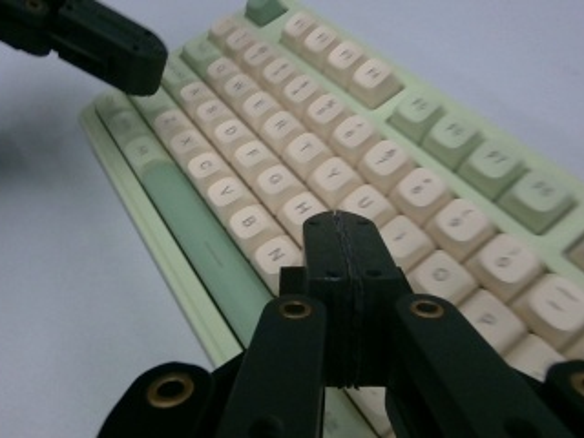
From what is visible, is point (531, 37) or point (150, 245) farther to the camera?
point (531, 37)

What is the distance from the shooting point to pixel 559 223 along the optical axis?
0.438ft

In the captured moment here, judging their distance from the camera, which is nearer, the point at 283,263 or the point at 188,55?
the point at 283,263

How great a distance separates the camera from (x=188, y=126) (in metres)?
0.19

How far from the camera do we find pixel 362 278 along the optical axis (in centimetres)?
7.6

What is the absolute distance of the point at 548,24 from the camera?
231 mm

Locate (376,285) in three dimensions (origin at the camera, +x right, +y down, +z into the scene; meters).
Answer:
(0.016, 0.013, 0.075)

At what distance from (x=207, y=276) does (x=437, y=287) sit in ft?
0.27

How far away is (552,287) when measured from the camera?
117 mm

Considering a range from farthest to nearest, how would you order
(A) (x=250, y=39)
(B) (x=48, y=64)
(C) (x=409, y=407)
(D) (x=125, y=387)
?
(B) (x=48, y=64), (A) (x=250, y=39), (D) (x=125, y=387), (C) (x=409, y=407)

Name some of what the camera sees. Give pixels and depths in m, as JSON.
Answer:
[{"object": "keyboard", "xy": [344, 137], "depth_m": 0.164}]

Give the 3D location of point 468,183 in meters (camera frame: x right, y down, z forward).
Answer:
(0.066, -0.013, 0.148)

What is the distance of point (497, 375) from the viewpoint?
5.3 centimetres

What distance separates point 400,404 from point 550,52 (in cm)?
23.4

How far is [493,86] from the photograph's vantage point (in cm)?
21.2

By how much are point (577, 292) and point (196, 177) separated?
0.14m

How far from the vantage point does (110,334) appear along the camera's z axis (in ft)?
0.56

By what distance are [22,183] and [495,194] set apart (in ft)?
0.80
